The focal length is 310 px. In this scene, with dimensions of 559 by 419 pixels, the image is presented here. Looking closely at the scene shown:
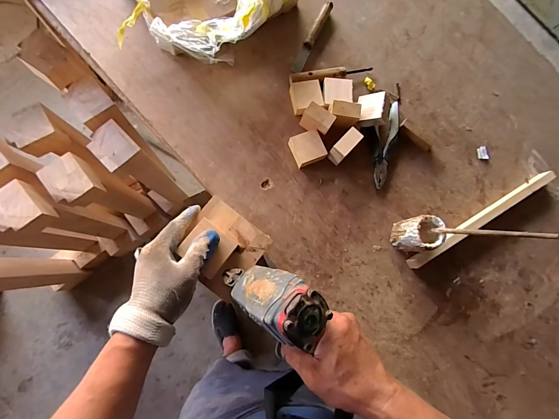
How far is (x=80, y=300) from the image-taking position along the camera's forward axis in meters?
1.239

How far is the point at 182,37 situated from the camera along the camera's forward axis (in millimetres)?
587

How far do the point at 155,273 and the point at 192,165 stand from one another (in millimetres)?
305

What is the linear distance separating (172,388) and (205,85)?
3.688ft

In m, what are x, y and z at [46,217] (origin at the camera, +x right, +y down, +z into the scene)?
(-0.517, 0.018, 0.693)

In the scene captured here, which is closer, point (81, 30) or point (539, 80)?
point (81, 30)

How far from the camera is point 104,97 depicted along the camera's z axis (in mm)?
724

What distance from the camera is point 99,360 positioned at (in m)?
0.325

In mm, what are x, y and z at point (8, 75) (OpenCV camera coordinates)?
(-1148, -570, 1324)

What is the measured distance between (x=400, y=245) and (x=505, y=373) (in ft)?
1.054

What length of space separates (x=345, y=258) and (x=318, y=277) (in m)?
0.067

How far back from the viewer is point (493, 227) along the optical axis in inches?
24.62

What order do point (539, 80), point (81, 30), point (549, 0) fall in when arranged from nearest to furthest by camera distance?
1. point (81, 30)
2. point (539, 80)
3. point (549, 0)

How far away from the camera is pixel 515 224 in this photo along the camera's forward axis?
25.41 inches

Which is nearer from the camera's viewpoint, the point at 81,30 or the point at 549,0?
the point at 81,30

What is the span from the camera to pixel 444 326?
0.624 m

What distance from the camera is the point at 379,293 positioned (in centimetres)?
62.7

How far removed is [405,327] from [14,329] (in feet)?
4.599

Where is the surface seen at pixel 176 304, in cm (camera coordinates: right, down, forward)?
(-12.0, 11.0, 36.3)

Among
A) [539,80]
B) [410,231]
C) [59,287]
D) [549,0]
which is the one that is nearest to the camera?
[410,231]

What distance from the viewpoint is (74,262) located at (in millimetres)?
1132

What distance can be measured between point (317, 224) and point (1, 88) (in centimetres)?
152.7

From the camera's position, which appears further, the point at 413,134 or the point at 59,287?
the point at 59,287
